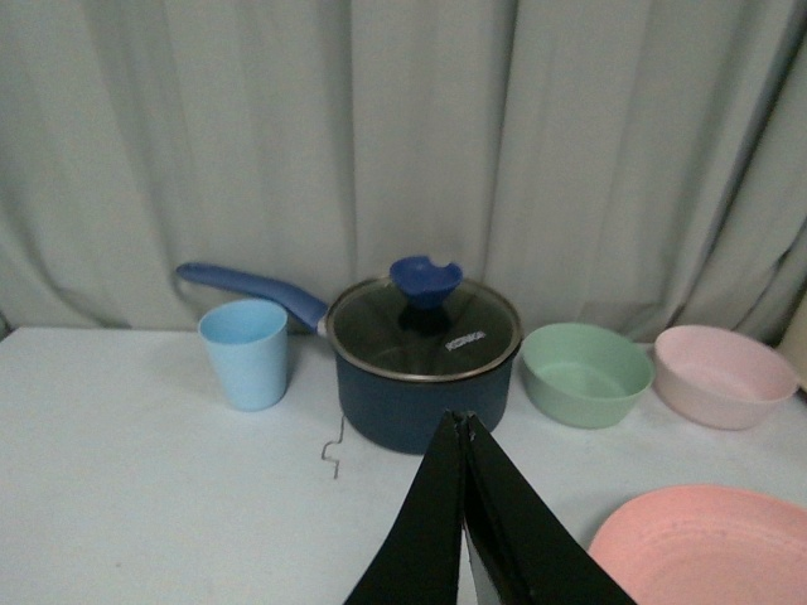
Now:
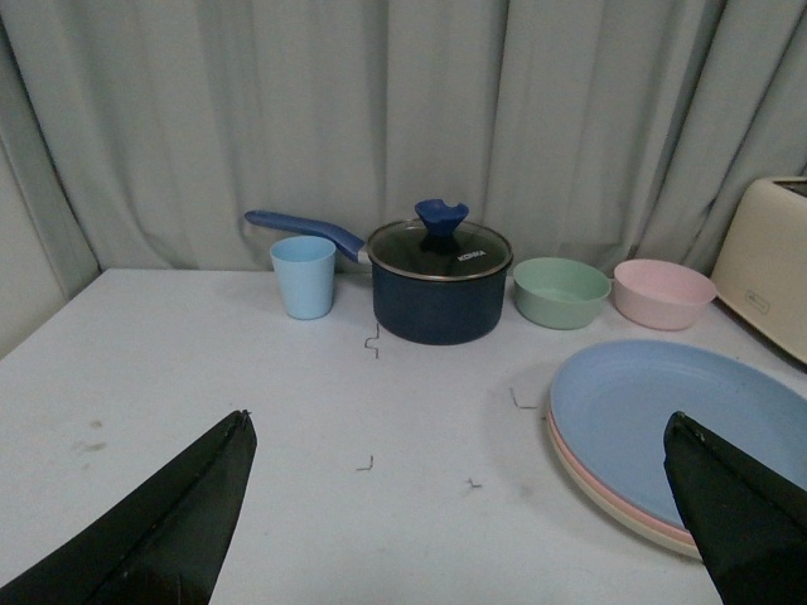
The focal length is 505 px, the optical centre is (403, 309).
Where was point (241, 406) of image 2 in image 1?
[130, 569]
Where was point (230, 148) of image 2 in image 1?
[150, 185]
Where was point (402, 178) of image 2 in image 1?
[378, 224]
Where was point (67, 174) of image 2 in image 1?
out of view
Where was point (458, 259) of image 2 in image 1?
[447, 346]
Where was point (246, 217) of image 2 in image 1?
[179, 272]
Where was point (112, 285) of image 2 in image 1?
[14, 357]
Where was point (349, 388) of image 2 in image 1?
[291, 534]
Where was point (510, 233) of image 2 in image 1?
[518, 292]
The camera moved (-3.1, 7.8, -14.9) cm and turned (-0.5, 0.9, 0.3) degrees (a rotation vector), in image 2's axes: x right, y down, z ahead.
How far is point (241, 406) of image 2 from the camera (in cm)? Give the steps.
Match in image 1: (130, 569)
Lens distortion: small
With the camera's turn undone = (130, 569) rotated by (0.5, -0.9, -0.3) degrees = (122, 567)
Shift in y = 567 - 406 = 161 px
Pixels from centre = 567 - 309 = 258 px
Depth = (focal length × move down - pixels from centre × move ahead) / shift = (505 × 7.8 - 258 × (-14.9)) / 161 = (3939 - (-3844.2)) / 161 = 7783.2 / 161 = 48.3 cm
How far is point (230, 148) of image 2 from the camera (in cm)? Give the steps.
Match in image 1: (150, 185)
Lens distortion: small
With the camera's turn undone = (150, 185) rotated by (0.5, -0.9, -0.3) degrees = (139, 181)
Shift in x = 139 - 230 = -91 px
Pixels from centre = 139 - 403 = -264 px
Depth = (focal length × move right - pixels from centre × move ahead) / shift = (505 × (-3.1) - (-264) × (-14.9)) / (-91) = (-1565.5 - 3933.6) / (-91) = -5499.1 / (-91) = 60.4 cm
